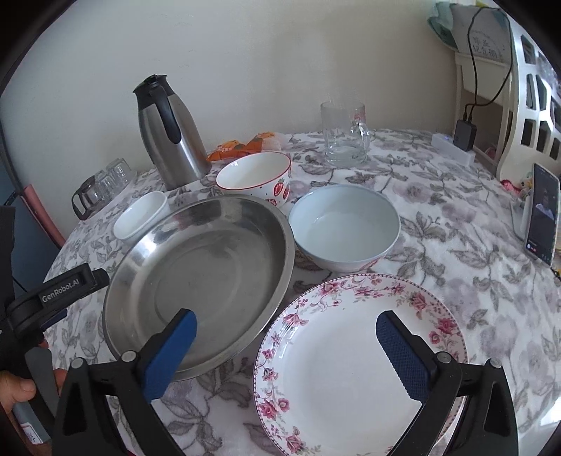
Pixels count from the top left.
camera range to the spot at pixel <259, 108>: 0.504 m
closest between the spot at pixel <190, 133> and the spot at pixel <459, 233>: The spot at pixel <459, 233>
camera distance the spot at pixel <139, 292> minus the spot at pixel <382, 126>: -0.288 m
